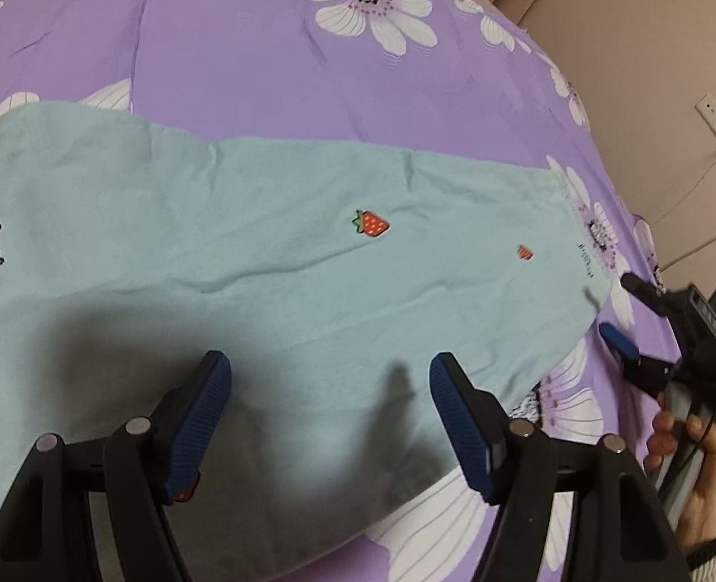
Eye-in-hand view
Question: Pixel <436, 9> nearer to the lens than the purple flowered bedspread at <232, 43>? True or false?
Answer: False

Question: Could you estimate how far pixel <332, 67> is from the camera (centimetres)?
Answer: Pixel <332, 67> sits about 24.6 centimetres away.

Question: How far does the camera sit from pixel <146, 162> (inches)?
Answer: 5.0 inches or so.

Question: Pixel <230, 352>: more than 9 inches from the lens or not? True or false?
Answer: False

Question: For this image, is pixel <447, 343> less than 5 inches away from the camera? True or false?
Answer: False

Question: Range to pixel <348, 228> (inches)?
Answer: It's roughly 6.7 inches from the lens.

